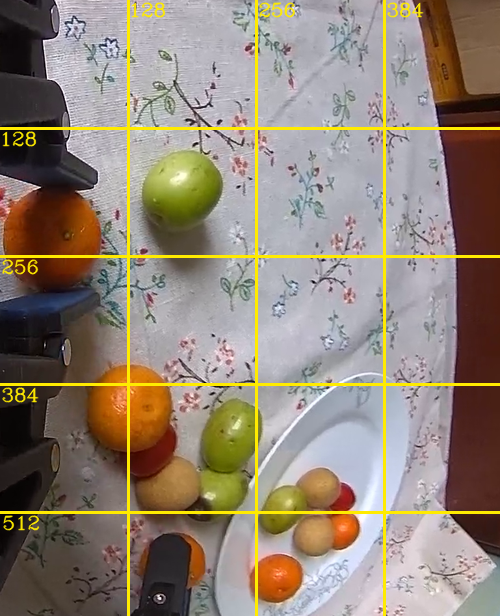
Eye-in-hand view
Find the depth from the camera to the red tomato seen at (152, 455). 19.6 cm.
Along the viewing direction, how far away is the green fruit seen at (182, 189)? 17.6 cm.
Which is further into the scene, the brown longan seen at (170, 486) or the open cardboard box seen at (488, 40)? The open cardboard box.
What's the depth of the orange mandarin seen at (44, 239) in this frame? 12.7 cm.
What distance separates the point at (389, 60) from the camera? 31.0 cm.
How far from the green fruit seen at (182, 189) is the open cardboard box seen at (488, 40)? 41.6 cm.
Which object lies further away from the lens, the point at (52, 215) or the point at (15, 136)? The point at (52, 215).
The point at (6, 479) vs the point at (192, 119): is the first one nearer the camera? Yep.
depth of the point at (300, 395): 29.0 cm.
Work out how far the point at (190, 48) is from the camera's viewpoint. 19.2 cm.
